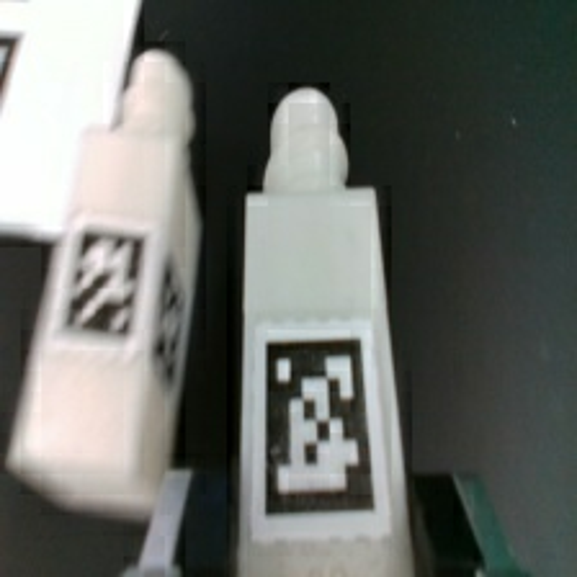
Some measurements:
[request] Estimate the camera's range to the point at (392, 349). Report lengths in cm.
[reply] around 14.1 cm
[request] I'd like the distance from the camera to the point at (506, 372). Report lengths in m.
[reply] around 0.140 m
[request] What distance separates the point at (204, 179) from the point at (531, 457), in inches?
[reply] around 5.0 in
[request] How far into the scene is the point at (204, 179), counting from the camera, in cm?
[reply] around 15.9 cm
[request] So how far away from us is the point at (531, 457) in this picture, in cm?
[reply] around 13.2 cm
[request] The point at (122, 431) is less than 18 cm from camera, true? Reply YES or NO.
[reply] YES
